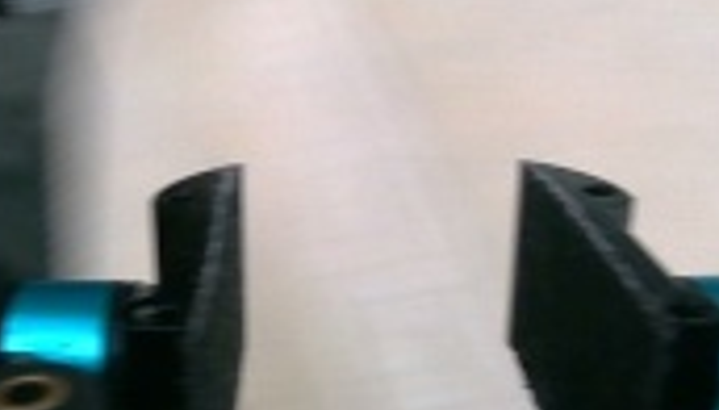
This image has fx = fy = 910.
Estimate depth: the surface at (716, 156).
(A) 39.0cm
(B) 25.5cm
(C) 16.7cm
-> (B) 25.5cm
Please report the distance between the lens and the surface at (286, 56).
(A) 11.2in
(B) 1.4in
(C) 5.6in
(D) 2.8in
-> (A) 11.2in
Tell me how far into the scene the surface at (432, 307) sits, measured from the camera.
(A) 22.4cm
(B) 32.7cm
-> (A) 22.4cm
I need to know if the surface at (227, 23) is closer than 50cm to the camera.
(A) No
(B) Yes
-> (B) Yes
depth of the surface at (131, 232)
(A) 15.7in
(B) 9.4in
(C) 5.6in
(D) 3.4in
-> (B) 9.4in
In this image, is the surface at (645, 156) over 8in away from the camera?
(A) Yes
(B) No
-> (A) Yes
